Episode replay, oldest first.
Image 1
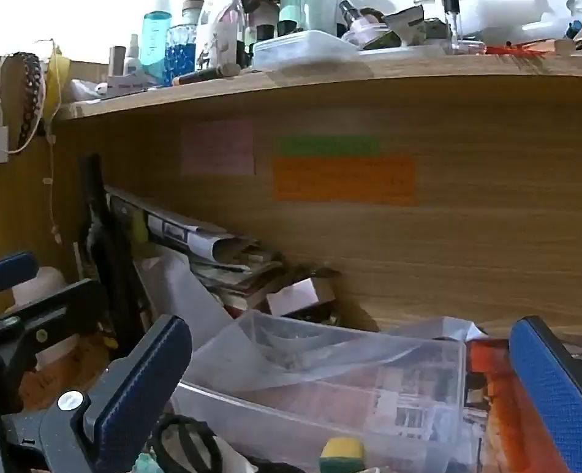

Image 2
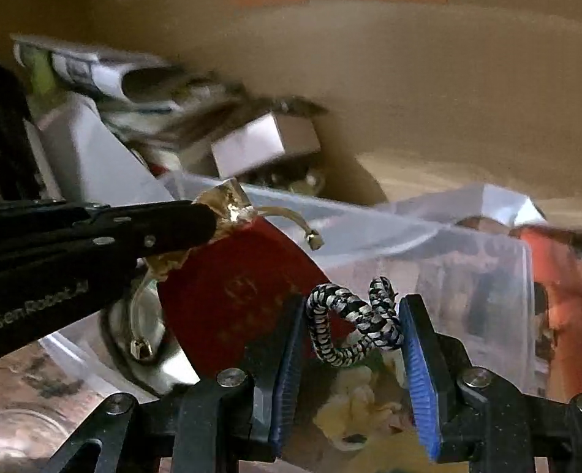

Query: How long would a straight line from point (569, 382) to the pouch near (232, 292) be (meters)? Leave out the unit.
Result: 0.207
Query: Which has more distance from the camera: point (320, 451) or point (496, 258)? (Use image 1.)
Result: point (496, 258)
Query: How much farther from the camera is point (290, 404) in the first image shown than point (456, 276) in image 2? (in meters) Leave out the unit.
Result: 0.132
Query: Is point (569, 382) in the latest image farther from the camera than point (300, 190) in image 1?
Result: No.
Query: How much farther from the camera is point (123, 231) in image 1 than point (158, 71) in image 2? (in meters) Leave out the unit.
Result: 0.132
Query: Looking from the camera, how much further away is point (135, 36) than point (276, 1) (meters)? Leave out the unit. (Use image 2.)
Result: 0.097
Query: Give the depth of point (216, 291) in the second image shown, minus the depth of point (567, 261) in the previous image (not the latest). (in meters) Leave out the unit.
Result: -0.224
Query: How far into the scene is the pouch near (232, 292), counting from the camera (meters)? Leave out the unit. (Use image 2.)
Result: 0.167
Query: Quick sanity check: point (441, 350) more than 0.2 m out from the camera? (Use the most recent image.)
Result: No.
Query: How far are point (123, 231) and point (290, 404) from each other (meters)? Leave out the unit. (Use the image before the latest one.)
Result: 0.291
